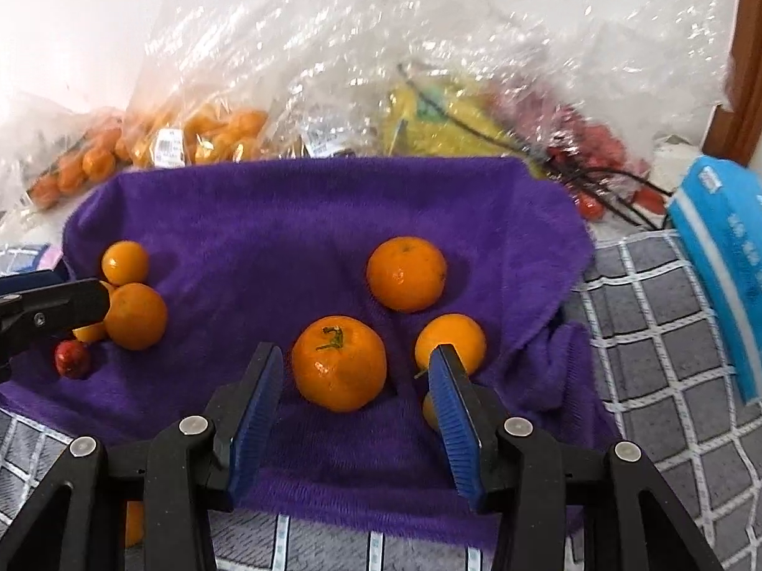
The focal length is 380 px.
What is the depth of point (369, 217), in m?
0.254
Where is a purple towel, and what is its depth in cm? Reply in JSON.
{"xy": [263, 249], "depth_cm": 25.0}
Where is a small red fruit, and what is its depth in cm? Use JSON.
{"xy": [69, 353], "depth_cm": 18.3}
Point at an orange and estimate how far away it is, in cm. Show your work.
Location: (339, 358)
Edges: (296, 342), (384, 386)
Size in pixels = √((384 - 296)² + (386 - 342)²) = 98 px
True size ≈ 4.3 cm
Depth = focal length × true size / size in pixels = 380 × 4.3 / 98 = 16.7 cm
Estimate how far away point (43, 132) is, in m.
0.275
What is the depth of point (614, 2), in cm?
25.7
